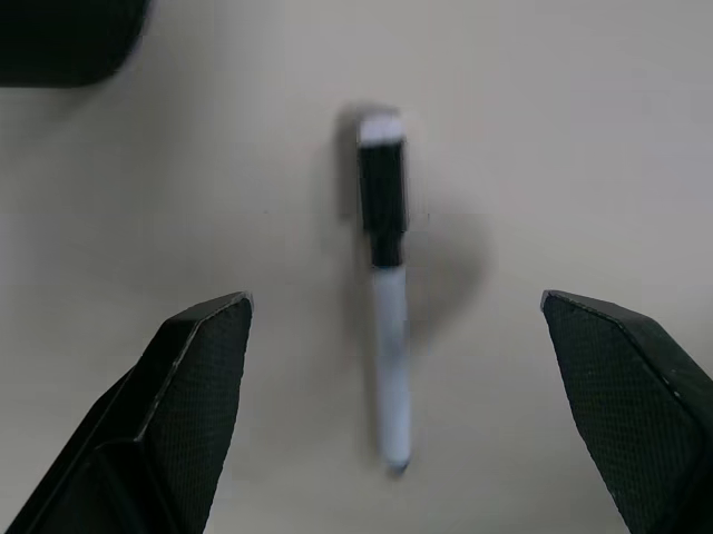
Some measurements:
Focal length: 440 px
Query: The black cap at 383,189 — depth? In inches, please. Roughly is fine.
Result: 4 in
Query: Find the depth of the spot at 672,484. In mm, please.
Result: 61 mm
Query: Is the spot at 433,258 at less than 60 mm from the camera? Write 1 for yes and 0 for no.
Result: 0
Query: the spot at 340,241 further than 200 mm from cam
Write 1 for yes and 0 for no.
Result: 0
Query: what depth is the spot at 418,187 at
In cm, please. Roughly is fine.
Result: 11 cm
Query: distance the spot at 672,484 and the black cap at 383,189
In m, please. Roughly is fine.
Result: 0.08 m
